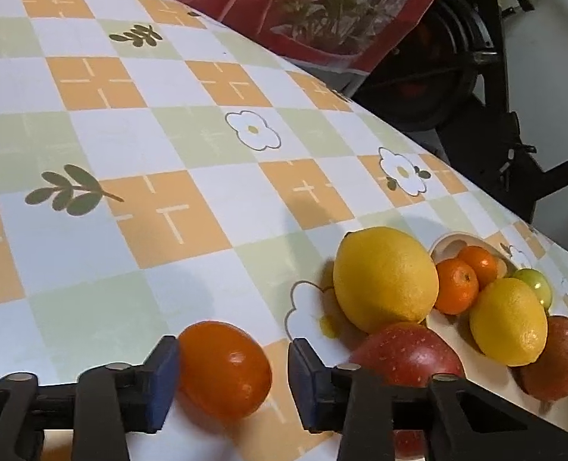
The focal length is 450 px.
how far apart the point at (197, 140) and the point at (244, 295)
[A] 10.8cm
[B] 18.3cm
A
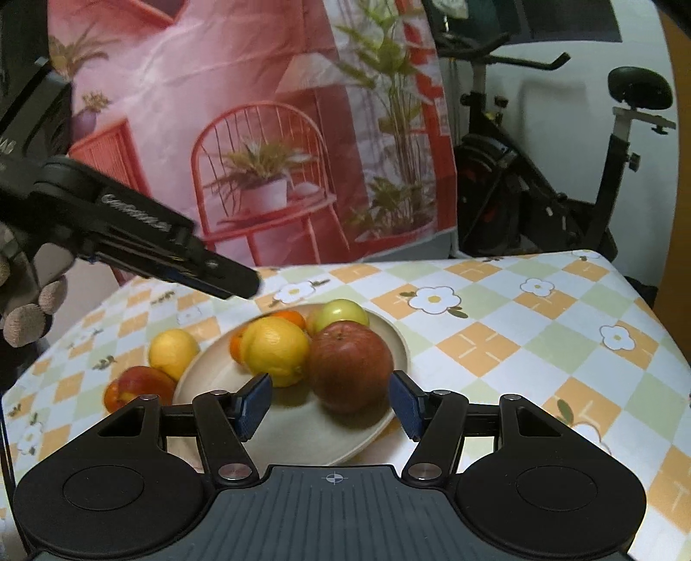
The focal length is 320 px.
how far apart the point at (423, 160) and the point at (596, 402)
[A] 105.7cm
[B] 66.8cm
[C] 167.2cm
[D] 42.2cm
A
